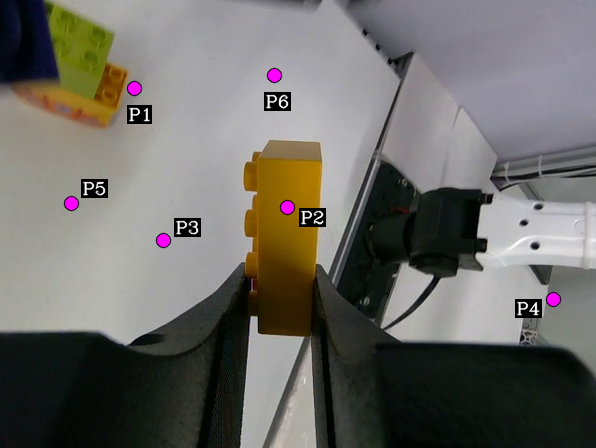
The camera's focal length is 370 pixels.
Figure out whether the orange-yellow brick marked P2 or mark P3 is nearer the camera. the orange-yellow brick marked P2
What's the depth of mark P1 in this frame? around 31.0 centimeters
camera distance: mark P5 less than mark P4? yes
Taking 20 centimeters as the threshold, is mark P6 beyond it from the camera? yes
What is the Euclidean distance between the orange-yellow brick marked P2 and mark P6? around 32.9 centimeters
